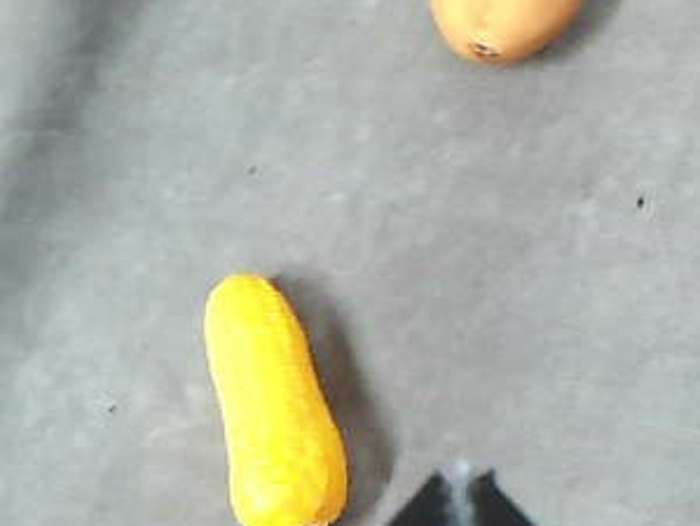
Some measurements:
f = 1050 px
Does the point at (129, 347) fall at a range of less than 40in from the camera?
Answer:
yes
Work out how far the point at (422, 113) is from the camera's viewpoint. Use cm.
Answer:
49.4cm
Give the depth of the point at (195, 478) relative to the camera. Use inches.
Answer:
18.9in
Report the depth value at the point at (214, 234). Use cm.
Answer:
54.1cm
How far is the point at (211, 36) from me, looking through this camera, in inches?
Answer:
23.9in
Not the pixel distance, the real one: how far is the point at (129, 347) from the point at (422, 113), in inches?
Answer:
7.4in
